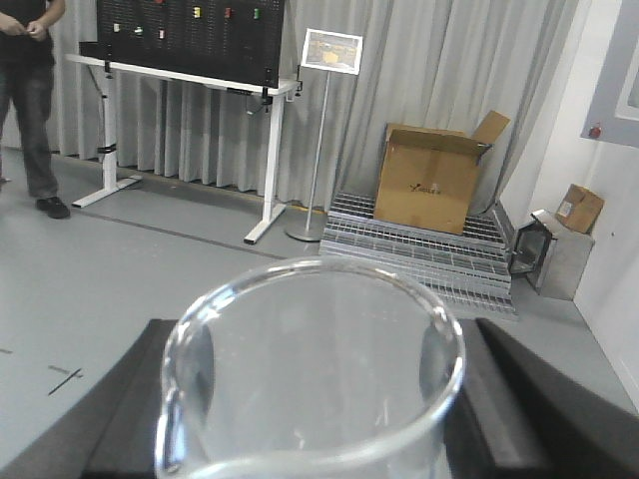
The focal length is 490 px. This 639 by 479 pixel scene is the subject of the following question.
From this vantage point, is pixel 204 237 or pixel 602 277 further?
pixel 204 237

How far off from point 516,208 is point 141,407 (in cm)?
340.7

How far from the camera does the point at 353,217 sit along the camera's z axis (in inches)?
109.07

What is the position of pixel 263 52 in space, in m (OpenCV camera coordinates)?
(-0.272, -0.845, 2.430)

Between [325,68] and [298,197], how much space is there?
43.06 inches

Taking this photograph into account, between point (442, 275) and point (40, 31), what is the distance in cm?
225.4

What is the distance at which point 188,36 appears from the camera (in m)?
2.48

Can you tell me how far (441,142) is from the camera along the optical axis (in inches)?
98.05

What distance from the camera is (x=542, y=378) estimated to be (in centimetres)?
8.6

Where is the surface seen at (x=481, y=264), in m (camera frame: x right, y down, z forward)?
(0.847, 0.213, 2.567)

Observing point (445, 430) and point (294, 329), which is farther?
point (294, 329)

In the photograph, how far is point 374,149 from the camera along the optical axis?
327.3cm

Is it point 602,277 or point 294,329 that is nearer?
point 294,329

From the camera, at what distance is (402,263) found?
2.51 metres

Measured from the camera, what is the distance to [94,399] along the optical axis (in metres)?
0.09

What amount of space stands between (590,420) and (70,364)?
1.86m

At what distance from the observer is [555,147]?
114.24 inches

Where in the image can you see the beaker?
(311, 378)
